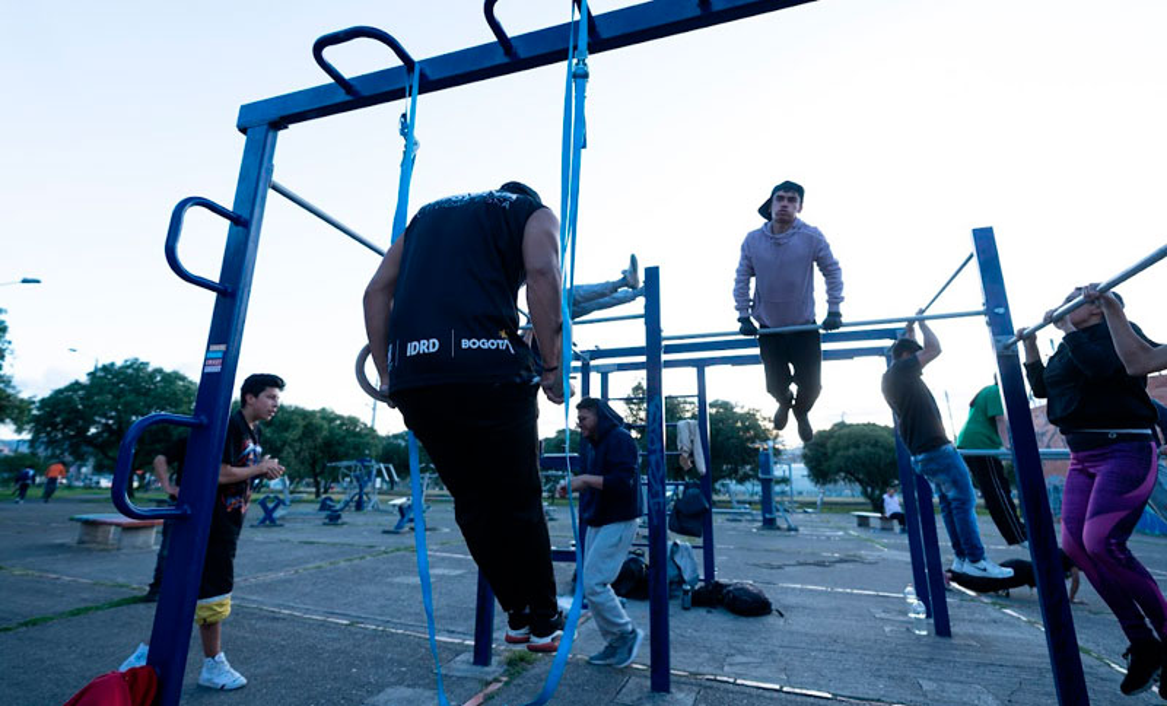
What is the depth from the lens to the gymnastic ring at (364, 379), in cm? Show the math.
Edge pixels: (366, 343), (391, 406)
Physical span parallel to the image plane ≈ 29.4 cm
Apparent span = √((391 − 366)² + (406 − 343)²) = 68 px
Focal length ≈ 540 px
Distance from the camera = focal length × physical span ÷ apparent span = 540 × 29.4 ÷ 68 = 233.5 cm
